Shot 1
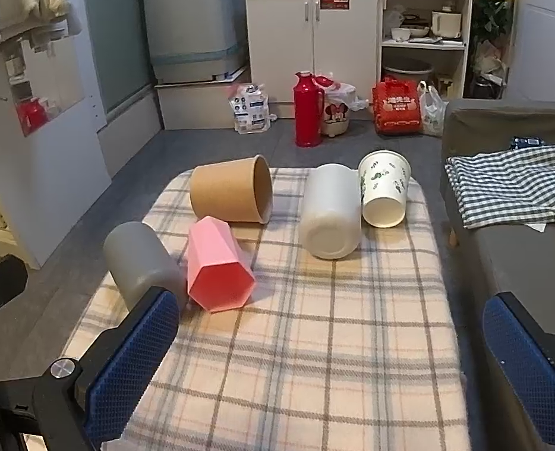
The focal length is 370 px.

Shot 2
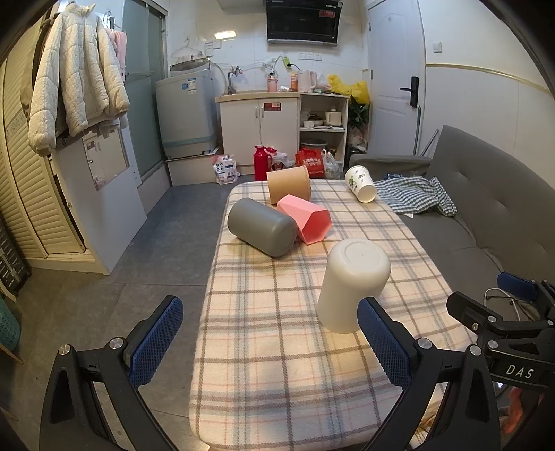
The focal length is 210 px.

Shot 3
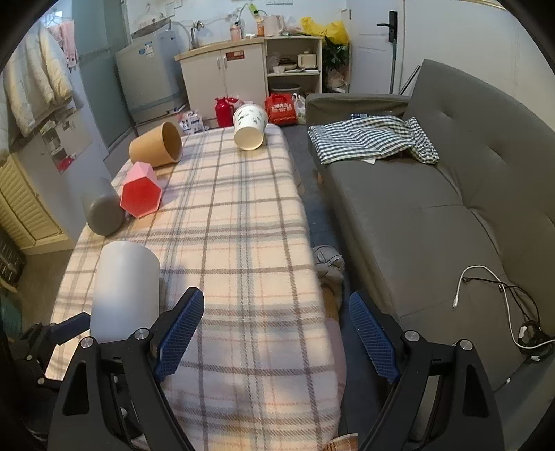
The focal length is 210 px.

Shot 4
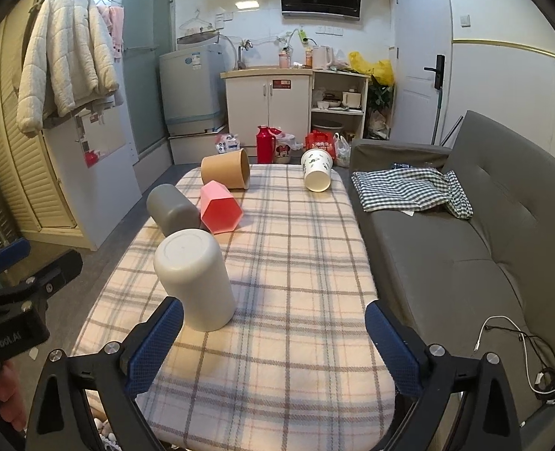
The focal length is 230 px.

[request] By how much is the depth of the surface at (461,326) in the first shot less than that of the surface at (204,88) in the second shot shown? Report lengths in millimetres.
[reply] 646 millimetres
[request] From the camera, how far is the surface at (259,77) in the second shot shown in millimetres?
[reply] 1753 millimetres
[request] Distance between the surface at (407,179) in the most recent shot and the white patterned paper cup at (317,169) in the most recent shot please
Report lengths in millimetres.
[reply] 659 millimetres
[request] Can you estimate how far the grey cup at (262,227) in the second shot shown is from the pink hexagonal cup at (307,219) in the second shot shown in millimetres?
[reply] 75 millimetres
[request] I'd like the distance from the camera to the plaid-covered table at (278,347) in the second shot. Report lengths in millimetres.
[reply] 224 millimetres
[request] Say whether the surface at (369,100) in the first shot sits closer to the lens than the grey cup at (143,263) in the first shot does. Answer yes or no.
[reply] no
